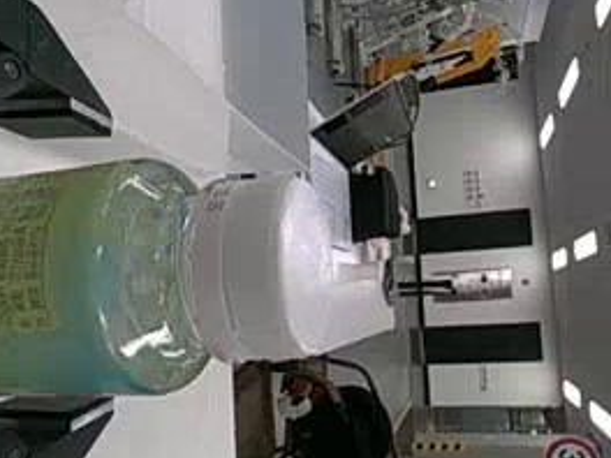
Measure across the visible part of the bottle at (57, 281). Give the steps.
Real span: about 4.9 cm
Edges: (56, 168), (60, 395)
Apparent span = sqrt((60 - 56)^2 + (395 - 168)^2) = 227 px
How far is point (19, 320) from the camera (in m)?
0.096
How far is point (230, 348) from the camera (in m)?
0.103
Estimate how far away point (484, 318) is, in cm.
686.8
